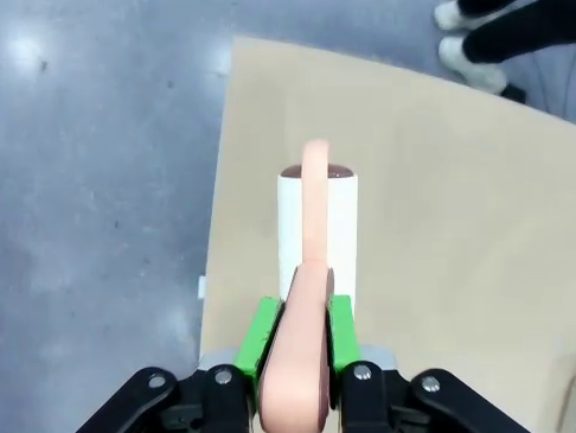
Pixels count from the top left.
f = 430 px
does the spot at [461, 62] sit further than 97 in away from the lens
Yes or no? no
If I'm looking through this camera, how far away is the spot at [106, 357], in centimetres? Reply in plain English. The distance from the camera to the spot at [106, 357] is 116.0 cm.
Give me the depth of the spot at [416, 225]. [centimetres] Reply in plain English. The spot at [416, 225] sits 44.3 cm from the camera.
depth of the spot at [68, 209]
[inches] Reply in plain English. The range from the camera to the spot at [68, 209] is 44.9 in.
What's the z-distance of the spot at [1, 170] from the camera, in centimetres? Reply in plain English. The depth of the spot at [1, 170] is 108.7 cm.
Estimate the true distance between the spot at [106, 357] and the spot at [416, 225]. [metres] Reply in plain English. A string stretched from the spot at [106, 357] to the spot at [416, 225] would measure 1.068 m.
